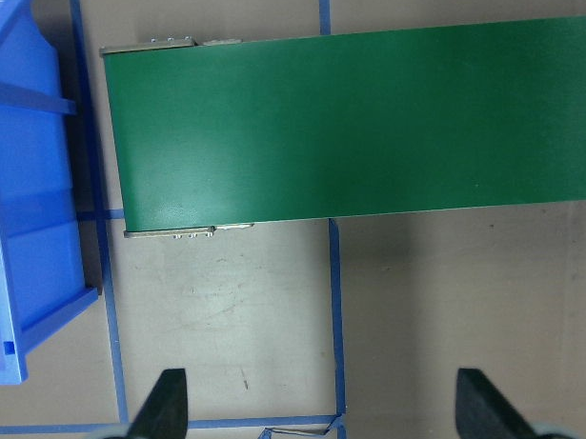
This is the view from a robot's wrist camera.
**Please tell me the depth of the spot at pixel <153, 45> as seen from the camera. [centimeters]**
36.3 centimeters.

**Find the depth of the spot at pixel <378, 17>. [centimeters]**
42.2 centimeters.

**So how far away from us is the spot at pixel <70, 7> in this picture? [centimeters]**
42.6 centimeters.

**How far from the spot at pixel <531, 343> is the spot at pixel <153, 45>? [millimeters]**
470 millimeters.

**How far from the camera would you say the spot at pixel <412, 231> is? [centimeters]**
45.3 centimeters.

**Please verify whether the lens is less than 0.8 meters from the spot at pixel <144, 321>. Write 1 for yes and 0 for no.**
1

